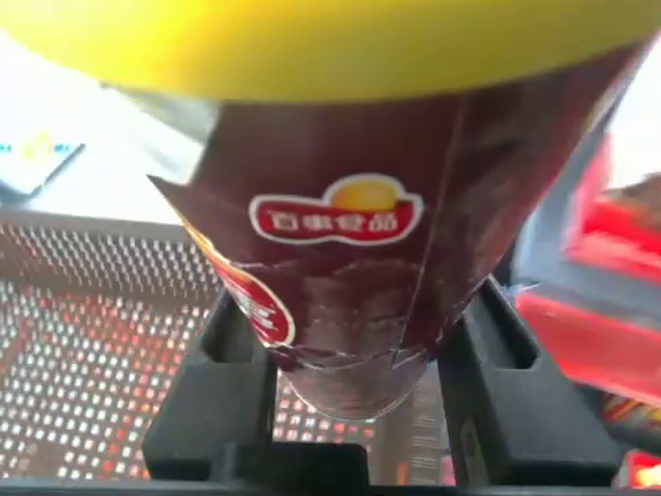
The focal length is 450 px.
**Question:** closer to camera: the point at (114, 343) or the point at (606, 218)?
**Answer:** I'd say the point at (606, 218).

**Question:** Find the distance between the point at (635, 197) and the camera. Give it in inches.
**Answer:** Maybe 8.3 in.

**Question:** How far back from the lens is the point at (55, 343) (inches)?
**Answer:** Estimated at 15.8 in.

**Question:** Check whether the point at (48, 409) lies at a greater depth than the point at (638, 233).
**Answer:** yep

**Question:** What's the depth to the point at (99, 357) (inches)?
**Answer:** The depth is 15.4 in.

